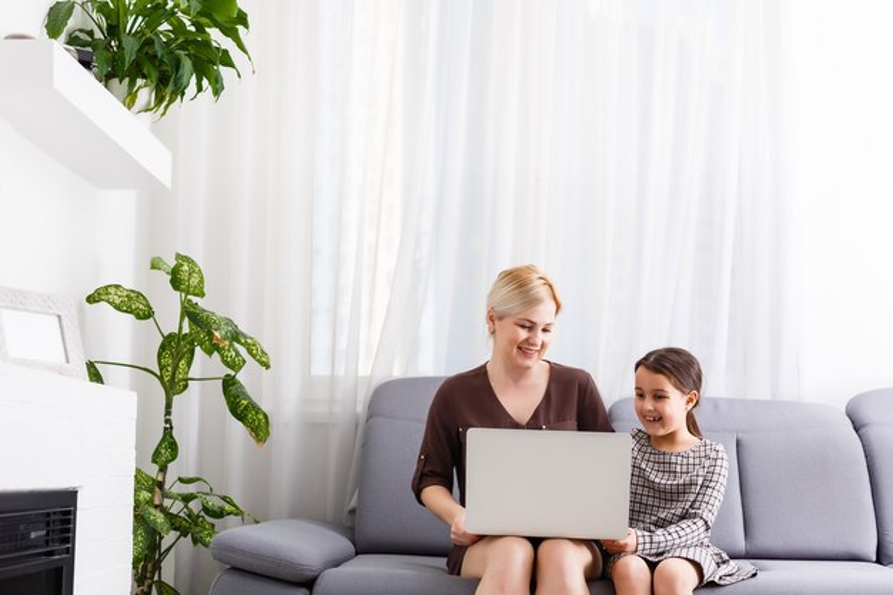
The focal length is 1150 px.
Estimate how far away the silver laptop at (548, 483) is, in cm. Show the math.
Opposite edges: (465, 480), (630, 485)
True size ≈ 34.7 cm
Size in the image = √((630 − 465)² + (485 − 480)²) = 165 px
Depth = focal length × true size / size in the image = 1150 × 34.7 / 165 = 241.8 cm
